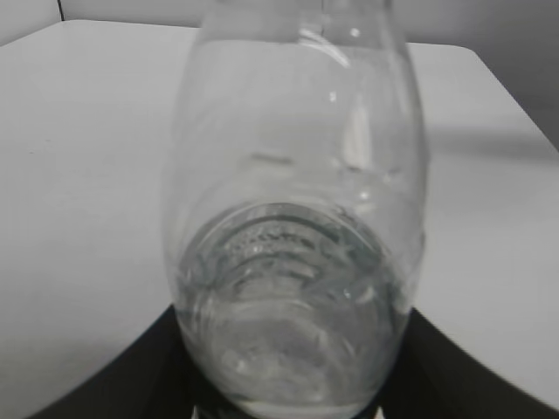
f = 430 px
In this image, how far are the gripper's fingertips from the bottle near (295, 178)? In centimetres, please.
16.9
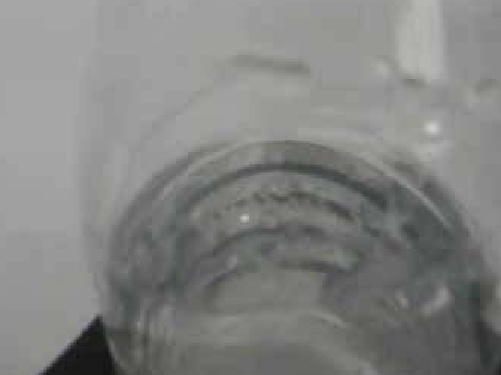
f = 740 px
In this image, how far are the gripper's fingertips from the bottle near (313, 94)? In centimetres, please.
17.1
